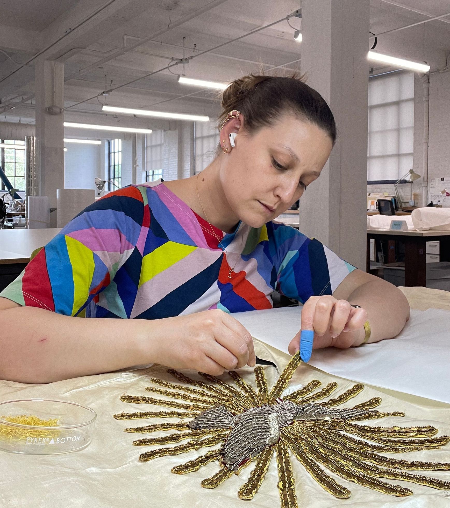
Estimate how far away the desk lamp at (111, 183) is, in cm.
717.6
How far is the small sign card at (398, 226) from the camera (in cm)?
445.7
